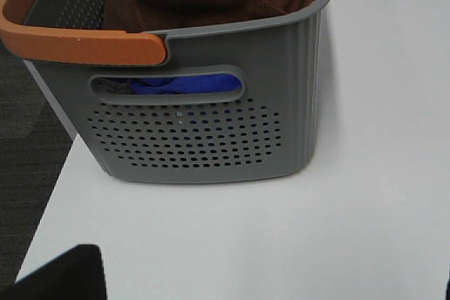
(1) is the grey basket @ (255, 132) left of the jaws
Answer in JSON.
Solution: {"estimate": true}
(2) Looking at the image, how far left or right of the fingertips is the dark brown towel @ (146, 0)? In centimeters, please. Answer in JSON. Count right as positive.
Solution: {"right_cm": -14.0}
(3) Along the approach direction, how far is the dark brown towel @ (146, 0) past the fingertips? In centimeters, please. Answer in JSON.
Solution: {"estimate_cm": 41.4}
